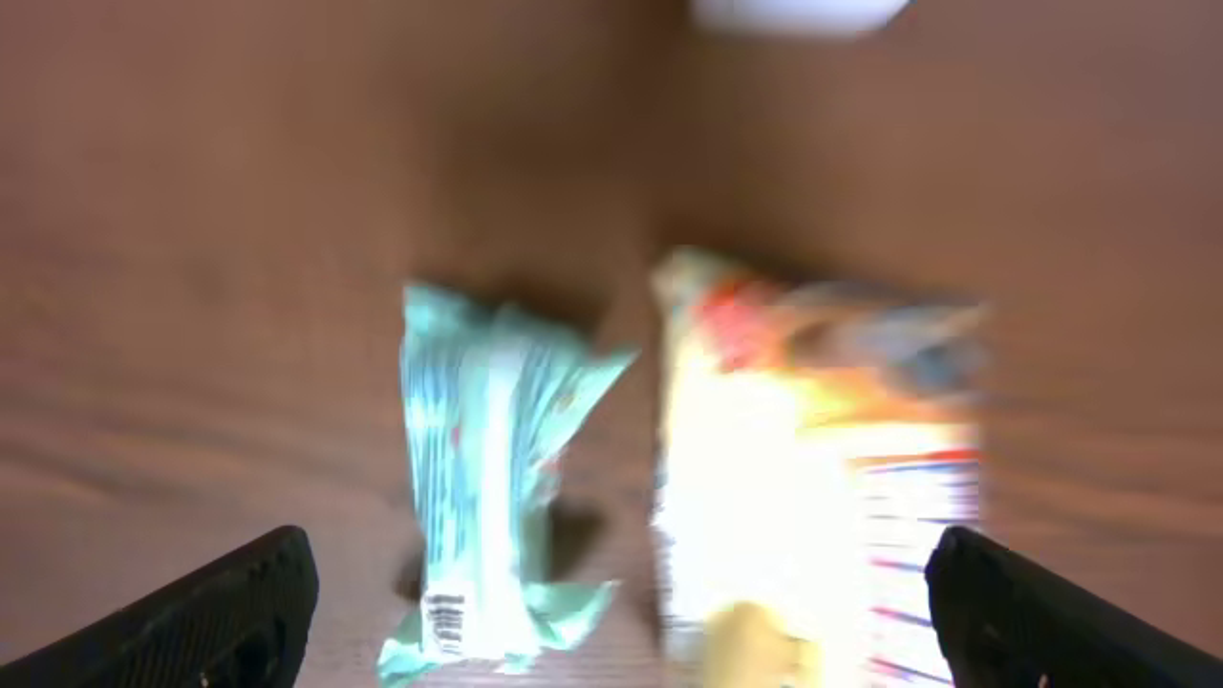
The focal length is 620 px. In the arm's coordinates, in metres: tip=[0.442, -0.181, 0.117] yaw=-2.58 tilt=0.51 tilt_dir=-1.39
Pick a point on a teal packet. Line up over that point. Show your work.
Teal packet: pixel (486, 486)
Going straight down, the gripper lands at: (548, 460)
Offset right in the picture ≈ -0.018 m
Offset up in the picture ≈ -0.006 m
Picture right, in the arm's axes = (cos(yaw), sin(yaw)) = (cos(-2.58), sin(-2.58)) = (-0.846, -0.533)
Picture up, in the arm's axes = (-sin(yaw), cos(yaw)) = (0.533, -0.846)
Move = offset right × picture right + offset up × picture up = -0.018 × (-0.846, -0.533) + (-0.006) × (0.533, -0.846) = (0.012, 0.015) m
Goal = tip + move = (0.442, -0.181) + (0.012, 0.015) = (0.454, -0.166) m
Length of the move = √(0.012² + 0.015²) = 0.019 m
Lined up before moving (within 0.02 m)? 0.019 < 0.02, so yes
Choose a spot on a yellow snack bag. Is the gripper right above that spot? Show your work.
Yellow snack bag: pixel (822, 476)
Going straight down, the gripper lands at: (548, 460)
Offset right in the picture ≈ 0.082 m
Offset up in the picture ≈ -0.004 m
Picture right, in the arm's axes = (cos(yaw), sin(yaw)) = (cos(-2.58), sin(-2.58)) = (-0.846, -0.533)
Picture up, in the arm's axes = (-sin(yaw), cos(yaw)) = (0.533, -0.846)
Move = offset right × picture right + offset up × picture up = 0.082 × (-0.846, -0.533) + (-0.004) × (0.533, -0.846) = (-0.072, -0.040) m
Goal = tip + move = (0.442, -0.181) + (-0.072, -0.040) = (0.370, -0.221) m
Length of the move = √((-0.072)² + (-0.040)²) = 0.082 m
Lined up (within 0.02 m)? 0.082 ≥ 0.02, so no
